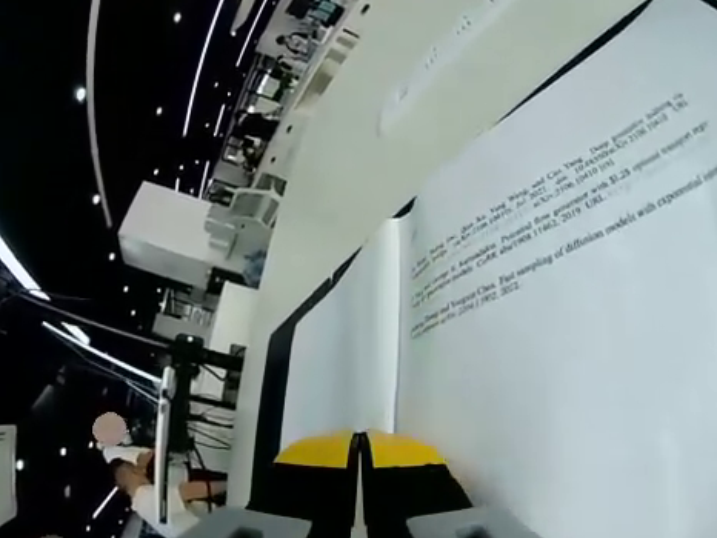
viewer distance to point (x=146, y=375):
41.2 cm
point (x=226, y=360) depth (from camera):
64.1 cm
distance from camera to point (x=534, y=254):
8.6 cm
